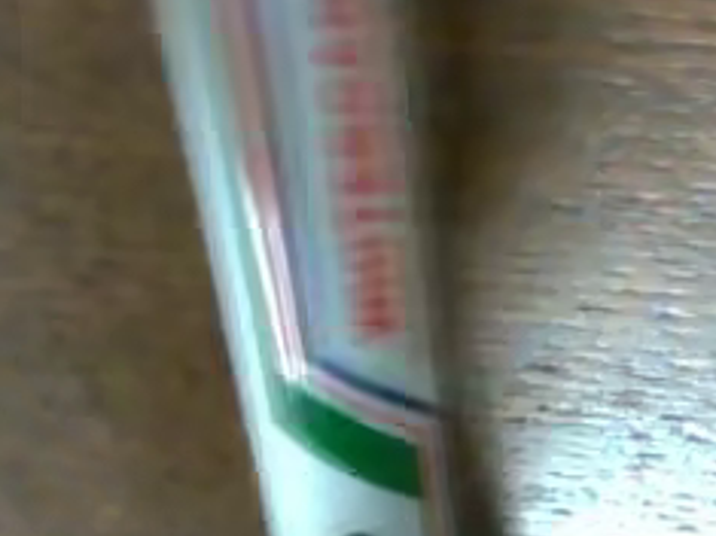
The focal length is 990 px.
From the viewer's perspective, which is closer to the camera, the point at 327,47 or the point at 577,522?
the point at 327,47

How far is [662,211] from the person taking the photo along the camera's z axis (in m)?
0.082

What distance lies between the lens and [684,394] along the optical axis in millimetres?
88

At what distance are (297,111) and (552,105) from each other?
0.022 m

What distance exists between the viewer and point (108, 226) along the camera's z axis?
0.083 m

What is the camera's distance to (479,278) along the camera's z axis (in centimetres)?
8.4

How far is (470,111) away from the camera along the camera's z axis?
7.9 centimetres

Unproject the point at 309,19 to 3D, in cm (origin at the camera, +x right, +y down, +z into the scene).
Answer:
(-0.3, -1.7, 6.7)

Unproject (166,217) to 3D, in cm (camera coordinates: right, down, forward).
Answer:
(-1.6, -0.4, 8.2)

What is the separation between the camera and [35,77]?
3.08 inches

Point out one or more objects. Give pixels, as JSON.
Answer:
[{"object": "clear pen", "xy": [290, 199]}]

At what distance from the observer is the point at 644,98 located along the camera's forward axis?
79 millimetres

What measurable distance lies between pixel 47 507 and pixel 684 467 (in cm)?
5.9

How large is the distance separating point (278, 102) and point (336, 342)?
0.018m

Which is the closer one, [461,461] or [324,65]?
[324,65]

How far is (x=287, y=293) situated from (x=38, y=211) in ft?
0.077

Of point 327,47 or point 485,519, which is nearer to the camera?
point 327,47

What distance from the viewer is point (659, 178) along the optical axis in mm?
81
